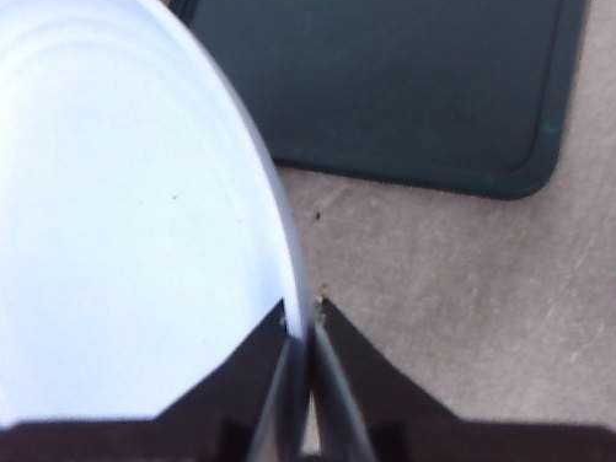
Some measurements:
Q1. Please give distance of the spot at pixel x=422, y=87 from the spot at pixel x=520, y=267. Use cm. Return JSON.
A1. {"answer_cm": 11.5}

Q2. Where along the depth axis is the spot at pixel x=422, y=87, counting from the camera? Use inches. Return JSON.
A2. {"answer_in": 12.5}

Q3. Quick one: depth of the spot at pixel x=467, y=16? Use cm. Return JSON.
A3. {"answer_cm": 32.3}

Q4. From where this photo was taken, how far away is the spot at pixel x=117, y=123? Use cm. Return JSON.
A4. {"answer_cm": 16.1}

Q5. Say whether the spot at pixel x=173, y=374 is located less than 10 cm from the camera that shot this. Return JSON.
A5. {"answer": false}

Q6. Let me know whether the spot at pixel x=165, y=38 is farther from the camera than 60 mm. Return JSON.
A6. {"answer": true}

